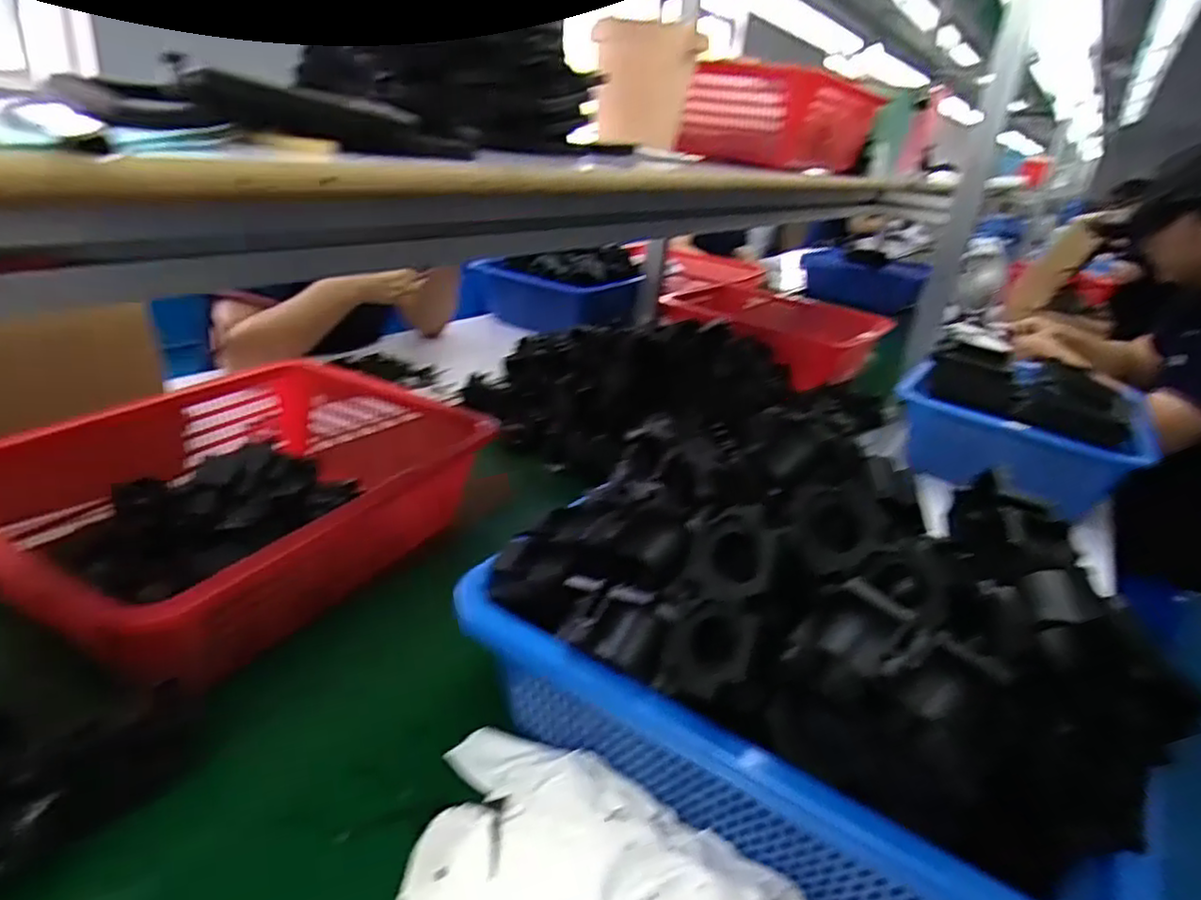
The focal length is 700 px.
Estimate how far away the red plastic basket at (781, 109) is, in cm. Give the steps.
Opposite edges: (684, 104), (871, 129)
Actual size: about 28.3 cm
Size in pixels = sqrt((871 - 684)^2 + (129 - 104)^2) = 189 px
Depth = focal length * actual size / size in pixels = 700 * 28.3 / 189 = 104.8 cm
